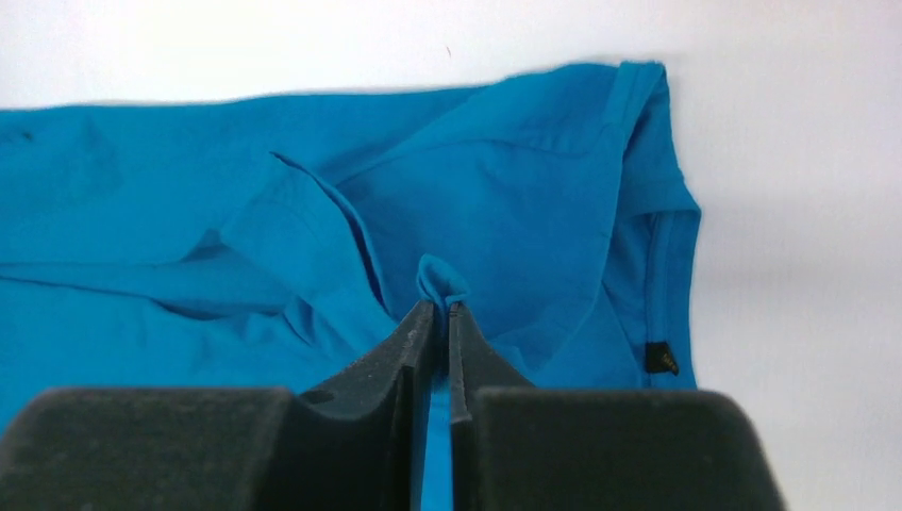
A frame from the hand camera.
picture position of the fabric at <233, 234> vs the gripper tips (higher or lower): higher
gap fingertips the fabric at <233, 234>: 14.9 centimeters
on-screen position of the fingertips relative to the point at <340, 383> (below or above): above
